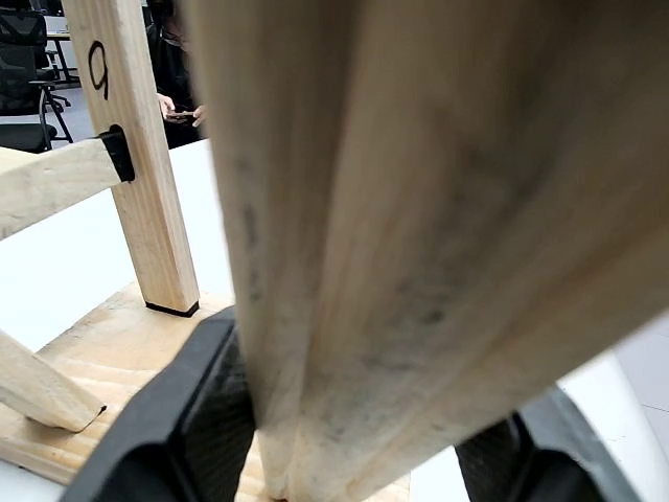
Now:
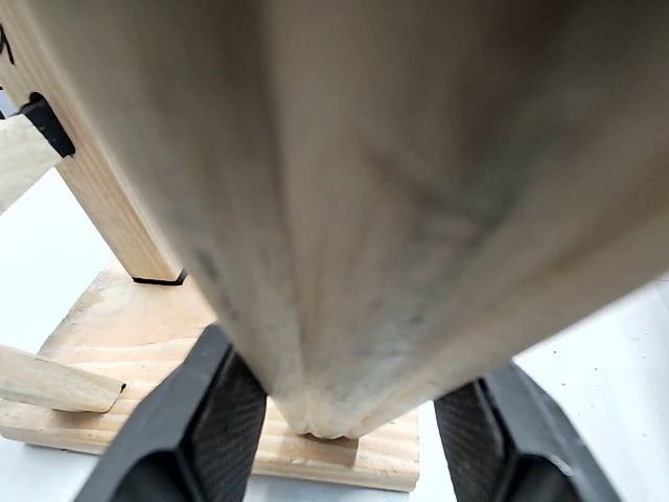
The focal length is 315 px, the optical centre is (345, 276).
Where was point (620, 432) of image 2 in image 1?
out of view
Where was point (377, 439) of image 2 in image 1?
out of view
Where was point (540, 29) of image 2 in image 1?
on the gripper
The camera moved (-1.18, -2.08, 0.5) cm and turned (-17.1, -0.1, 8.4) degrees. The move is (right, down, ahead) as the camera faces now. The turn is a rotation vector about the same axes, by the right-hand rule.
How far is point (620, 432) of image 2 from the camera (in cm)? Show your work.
In image 1: out of view, so can't triangulate
Estimated depth ≈ 19.0 cm
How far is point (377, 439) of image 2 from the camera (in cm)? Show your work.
In image 1: out of view, so can't triangulate
Estimated depth ≈ 14.1 cm
